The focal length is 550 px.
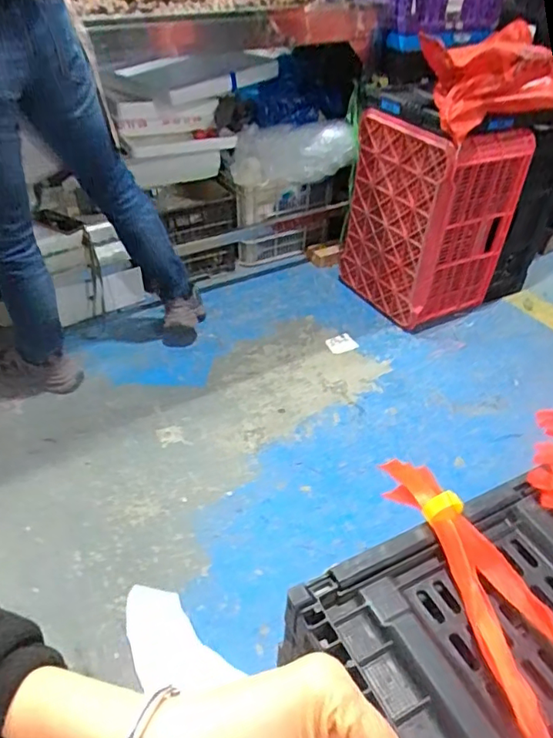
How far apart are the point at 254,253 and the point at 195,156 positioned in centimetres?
40.9

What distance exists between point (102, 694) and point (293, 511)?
39.67 inches

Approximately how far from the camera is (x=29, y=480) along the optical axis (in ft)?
4.34

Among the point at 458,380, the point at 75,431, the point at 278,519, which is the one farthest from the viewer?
the point at 458,380

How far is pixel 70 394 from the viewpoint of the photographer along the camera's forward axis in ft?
4.98

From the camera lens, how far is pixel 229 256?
6.803ft

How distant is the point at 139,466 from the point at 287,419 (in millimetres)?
407

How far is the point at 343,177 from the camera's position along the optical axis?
200.8 cm

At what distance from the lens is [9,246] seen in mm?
1237

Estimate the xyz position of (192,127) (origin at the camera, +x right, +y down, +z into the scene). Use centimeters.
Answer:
(-29.7, -84.9, 192.2)

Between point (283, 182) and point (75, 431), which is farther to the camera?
point (283, 182)

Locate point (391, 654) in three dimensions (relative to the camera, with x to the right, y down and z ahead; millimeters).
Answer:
(73, 181, 347)

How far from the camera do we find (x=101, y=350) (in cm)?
168.2

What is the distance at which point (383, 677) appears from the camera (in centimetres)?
33.8

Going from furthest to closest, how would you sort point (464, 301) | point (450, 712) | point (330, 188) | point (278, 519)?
point (330, 188) → point (464, 301) → point (278, 519) → point (450, 712)

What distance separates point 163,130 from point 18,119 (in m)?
0.78

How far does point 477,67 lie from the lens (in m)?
1.43

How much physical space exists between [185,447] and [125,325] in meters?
0.56

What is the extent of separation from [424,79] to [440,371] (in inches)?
37.86

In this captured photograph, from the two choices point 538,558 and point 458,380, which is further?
point 458,380

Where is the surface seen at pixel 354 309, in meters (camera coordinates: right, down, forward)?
(0.273, -0.208, 1.908)

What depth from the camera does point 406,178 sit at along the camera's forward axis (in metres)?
1.62
